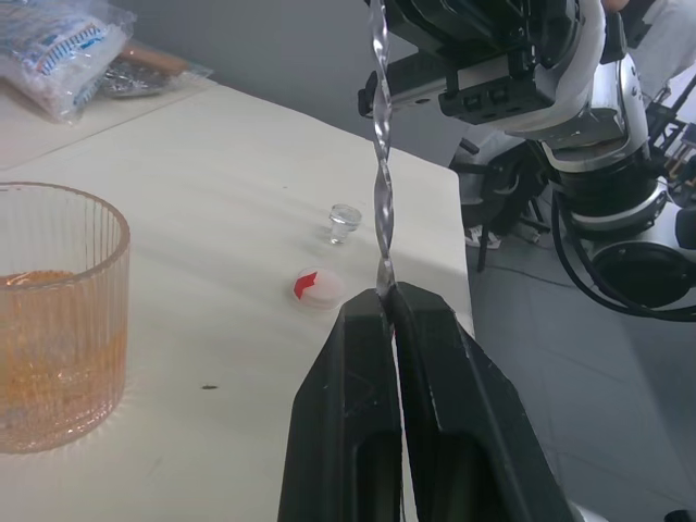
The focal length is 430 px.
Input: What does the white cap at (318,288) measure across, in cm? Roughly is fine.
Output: 4 cm
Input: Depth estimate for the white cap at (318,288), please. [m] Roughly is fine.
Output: 0.31 m
